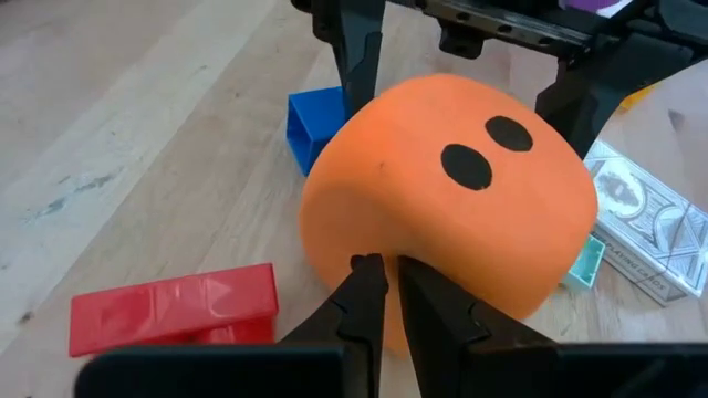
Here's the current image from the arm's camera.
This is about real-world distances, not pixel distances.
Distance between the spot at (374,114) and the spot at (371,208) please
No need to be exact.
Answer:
about 3 centimetres
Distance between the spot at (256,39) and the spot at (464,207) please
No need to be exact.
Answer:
about 23 centimetres
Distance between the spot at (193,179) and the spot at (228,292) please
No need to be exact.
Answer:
about 9 centimetres
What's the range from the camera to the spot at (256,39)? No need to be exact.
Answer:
about 26 centimetres
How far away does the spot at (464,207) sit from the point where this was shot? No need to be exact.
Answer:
about 10 centimetres
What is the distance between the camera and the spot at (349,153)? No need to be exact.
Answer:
about 11 centimetres
